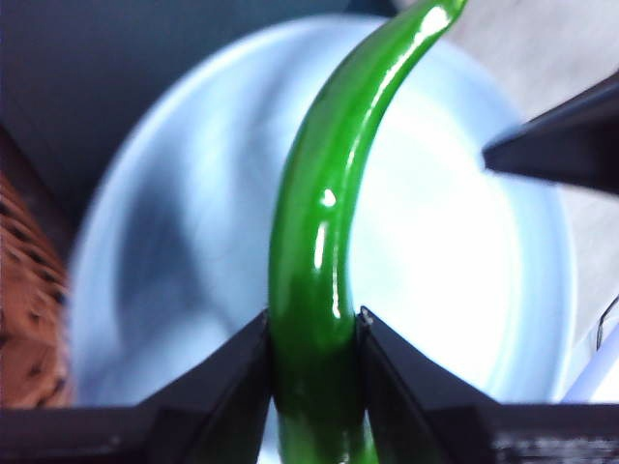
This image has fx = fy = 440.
Does the gap between the lens and the spot at (280, 391) exceed 17 cm?
Answer:
no
Which one's further back, the spot at (318, 100) or the spot at (232, 202)?
Answer:
spot at (232, 202)
By what amount is the spot at (205, 102) deeper than the spot at (545, 123) in cm?
Answer:
5.9
Distance between the spot at (205, 102) and the spot at (280, 391) please
Answer in cm.
Answer:
16.5
Depth estimate for the spot at (384, 150), please. Answer in cm.
Answer:
22.1
Please report the distance between the lens and the spot at (155, 257). Answer in cm.
Answer:
19.5
